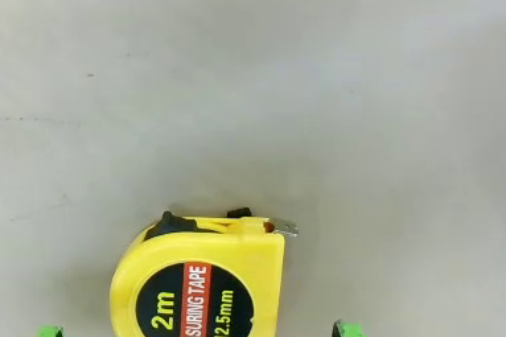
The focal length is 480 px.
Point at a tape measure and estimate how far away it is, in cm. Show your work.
Location: (196, 305)
Edge pixels: (115, 274), (276, 307)
Size in pixels = √((276 − 115)² + (307 − 274)²) = 164 px
Actual size ≈ 5.4 cm
Distance from the camera = focal length × actual size / size in pixels = 480 × 5.4 / 164 = 15.8 cm
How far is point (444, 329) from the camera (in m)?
0.184
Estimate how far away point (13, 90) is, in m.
0.156
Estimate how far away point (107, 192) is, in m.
0.166
